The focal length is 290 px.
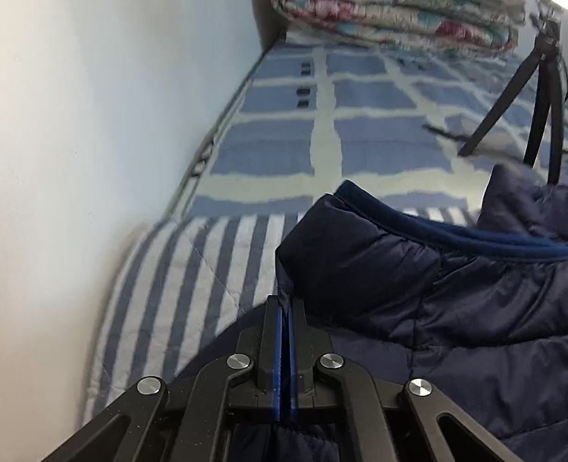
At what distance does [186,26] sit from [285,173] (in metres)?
0.233

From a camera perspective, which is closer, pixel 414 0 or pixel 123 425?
pixel 123 425

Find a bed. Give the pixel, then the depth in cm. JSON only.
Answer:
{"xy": [328, 144], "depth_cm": 29.5}

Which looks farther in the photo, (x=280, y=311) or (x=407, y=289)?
(x=407, y=289)

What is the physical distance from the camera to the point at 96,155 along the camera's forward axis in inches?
6.79

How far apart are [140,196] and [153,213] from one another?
24 mm

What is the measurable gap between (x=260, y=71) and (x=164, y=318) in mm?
502

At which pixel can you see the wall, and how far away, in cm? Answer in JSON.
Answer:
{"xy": [50, 125], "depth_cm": 12.4}

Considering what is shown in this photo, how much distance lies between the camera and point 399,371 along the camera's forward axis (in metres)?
0.123

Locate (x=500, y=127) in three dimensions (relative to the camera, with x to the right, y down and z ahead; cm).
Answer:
(31.3, -14.9, 30.2)

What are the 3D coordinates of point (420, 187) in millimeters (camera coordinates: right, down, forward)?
(123, -39, 234)

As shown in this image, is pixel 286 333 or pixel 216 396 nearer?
pixel 216 396

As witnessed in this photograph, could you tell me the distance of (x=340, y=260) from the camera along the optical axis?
12.7cm

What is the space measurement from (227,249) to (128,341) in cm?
9.7

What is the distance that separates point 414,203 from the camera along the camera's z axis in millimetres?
221

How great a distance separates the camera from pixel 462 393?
105 mm

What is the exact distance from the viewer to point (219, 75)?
0.388 meters

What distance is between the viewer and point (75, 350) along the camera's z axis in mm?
145

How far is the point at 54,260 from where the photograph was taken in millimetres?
137

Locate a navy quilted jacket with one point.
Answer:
(490, 310)
